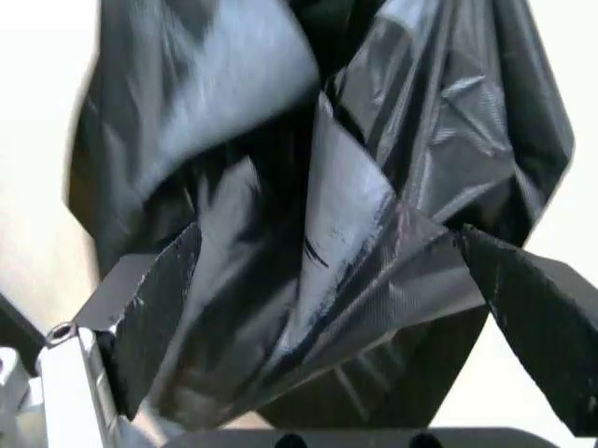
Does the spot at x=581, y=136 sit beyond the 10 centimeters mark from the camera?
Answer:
Yes
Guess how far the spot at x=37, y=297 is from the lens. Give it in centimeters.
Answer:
About 41.8 centimeters
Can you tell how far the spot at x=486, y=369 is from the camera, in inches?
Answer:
About 10.3 inches
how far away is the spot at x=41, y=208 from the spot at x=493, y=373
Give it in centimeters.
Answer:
About 53.8 centimeters
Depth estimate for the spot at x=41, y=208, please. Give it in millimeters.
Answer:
About 399 millimeters
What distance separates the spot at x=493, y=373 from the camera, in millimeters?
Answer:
About 259 millimeters
